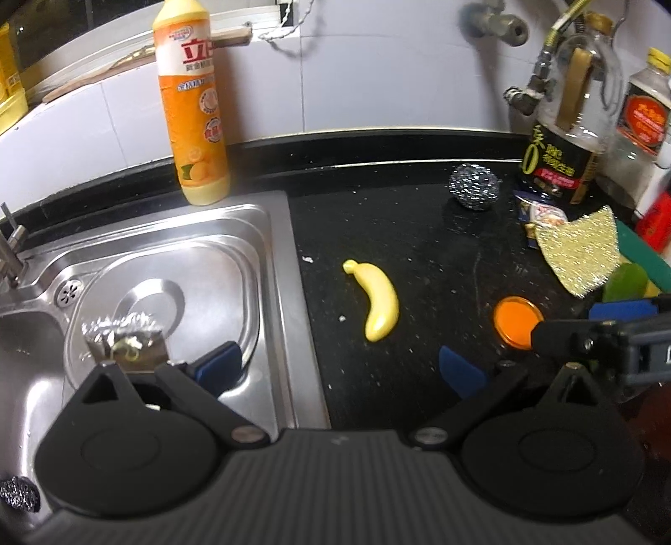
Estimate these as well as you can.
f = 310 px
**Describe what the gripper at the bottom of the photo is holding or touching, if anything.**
The gripper does not appear to be holding anything.

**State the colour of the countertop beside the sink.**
Black

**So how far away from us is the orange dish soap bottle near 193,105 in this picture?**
That's 23.4 cm.

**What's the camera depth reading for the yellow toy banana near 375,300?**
About 21.5 cm from the camera.

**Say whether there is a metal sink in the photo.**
Yes, there is.

